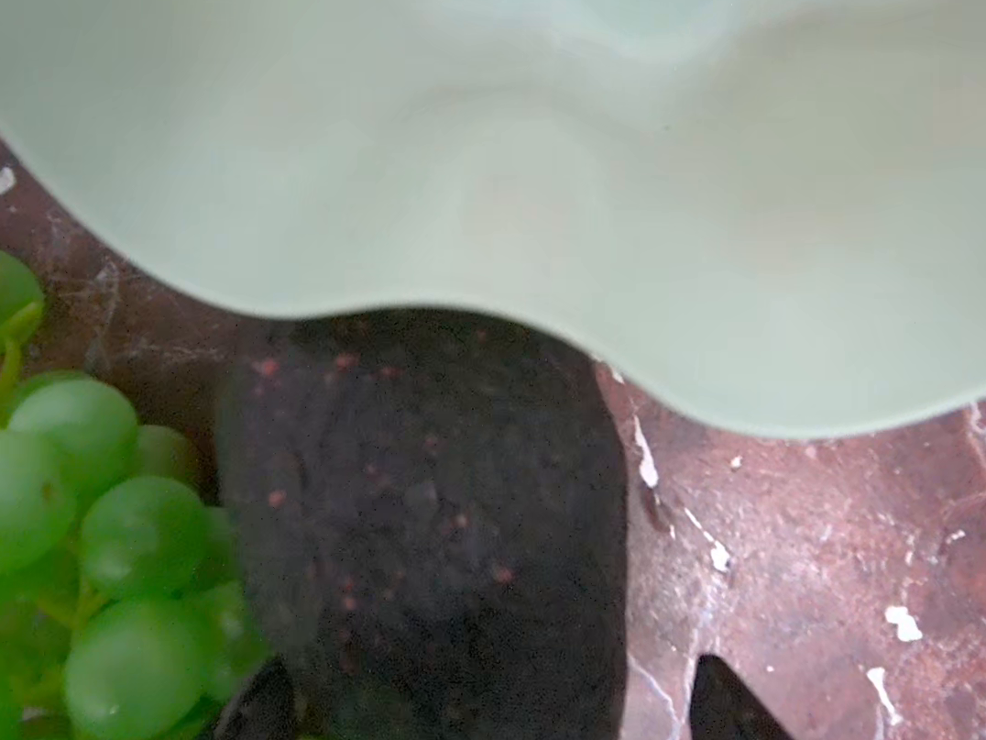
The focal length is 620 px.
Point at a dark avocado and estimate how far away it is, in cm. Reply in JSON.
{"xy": [422, 471], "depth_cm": 7.7}
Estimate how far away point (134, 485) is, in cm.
9.8
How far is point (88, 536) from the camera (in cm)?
9.3
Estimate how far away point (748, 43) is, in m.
0.12
